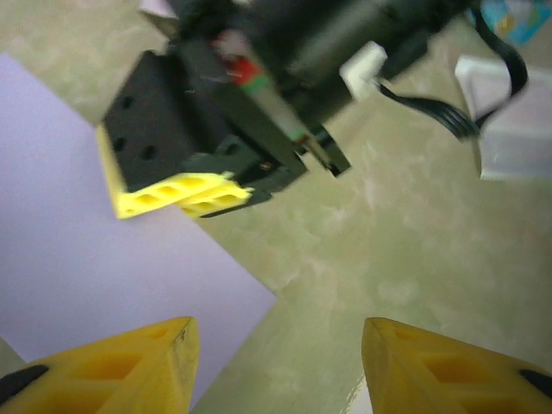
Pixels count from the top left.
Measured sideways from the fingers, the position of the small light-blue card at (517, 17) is twenty-two centimetres right.
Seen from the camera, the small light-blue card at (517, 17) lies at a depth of thirty-one centimetres.
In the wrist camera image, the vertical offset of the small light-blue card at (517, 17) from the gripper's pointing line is seven centimetres up.
